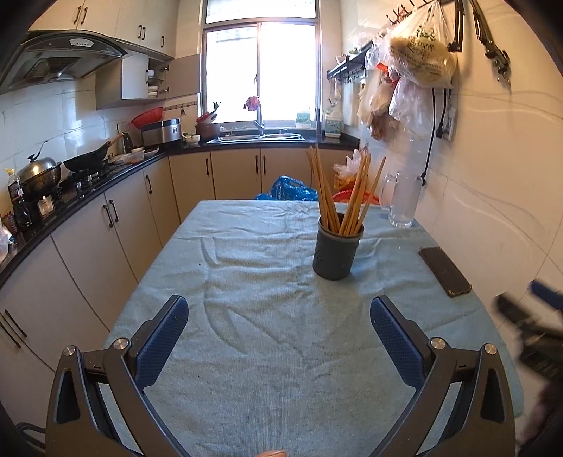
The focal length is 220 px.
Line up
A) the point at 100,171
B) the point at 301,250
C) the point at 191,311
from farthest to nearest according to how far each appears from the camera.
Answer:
1. the point at 100,171
2. the point at 301,250
3. the point at 191,311

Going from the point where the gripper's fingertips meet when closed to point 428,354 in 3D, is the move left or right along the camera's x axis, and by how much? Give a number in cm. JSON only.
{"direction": "right", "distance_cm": 5.7}

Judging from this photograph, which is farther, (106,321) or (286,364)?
(106,321)

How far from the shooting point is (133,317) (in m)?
0.279

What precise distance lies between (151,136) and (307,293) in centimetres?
163.4

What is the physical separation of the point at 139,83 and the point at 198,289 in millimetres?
1779

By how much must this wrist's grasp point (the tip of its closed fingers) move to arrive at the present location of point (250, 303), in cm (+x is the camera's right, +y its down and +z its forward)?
(-4.7, 7.6, 20.5)

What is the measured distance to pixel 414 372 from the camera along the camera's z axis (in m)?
0.060

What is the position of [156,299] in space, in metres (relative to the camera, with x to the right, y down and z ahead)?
(-0.215, 0.113, 0.321)

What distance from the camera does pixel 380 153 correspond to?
1.071 metres

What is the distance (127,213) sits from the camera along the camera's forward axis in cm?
100.8

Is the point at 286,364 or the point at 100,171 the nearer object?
the point at 286,364

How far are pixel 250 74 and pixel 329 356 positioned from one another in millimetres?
2213

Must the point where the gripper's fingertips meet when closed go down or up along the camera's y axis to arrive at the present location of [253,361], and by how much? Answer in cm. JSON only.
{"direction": "down", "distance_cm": 13.1}

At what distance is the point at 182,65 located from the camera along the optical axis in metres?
1.437

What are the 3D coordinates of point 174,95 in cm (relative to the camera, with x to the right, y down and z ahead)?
(-101.9, -134.2, 159.5)

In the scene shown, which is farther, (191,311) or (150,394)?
(191,311)

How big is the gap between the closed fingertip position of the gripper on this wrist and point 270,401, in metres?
0.175

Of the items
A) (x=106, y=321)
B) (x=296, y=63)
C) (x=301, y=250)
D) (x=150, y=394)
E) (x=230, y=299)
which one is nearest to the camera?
(x=150, y=394)

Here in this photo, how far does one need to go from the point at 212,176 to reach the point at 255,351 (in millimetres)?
1476

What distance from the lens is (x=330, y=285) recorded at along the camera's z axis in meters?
0.374

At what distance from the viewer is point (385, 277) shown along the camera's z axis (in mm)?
387

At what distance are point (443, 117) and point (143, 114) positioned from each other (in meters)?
2.099

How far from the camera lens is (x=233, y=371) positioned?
0.762ft

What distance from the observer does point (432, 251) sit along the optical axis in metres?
0.439

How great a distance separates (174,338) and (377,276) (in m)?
0.389

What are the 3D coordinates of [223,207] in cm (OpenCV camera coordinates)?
(-17.2, -8.3, 64.4)
